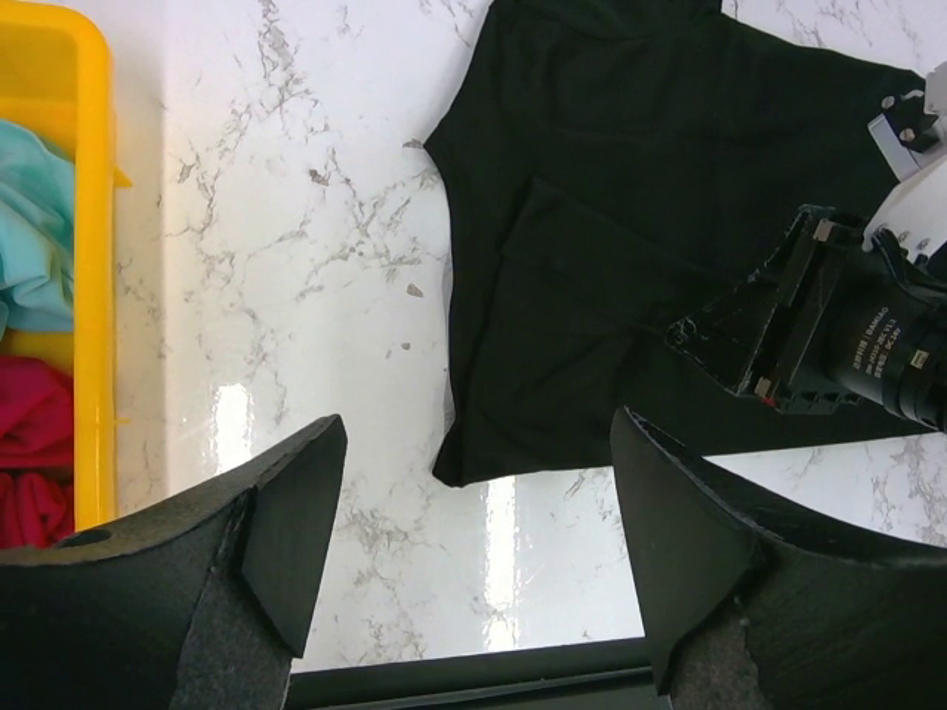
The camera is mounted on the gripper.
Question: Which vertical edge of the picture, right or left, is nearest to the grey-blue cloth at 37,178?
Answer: left

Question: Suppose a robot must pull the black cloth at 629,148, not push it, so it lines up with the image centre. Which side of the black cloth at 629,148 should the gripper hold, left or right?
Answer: left

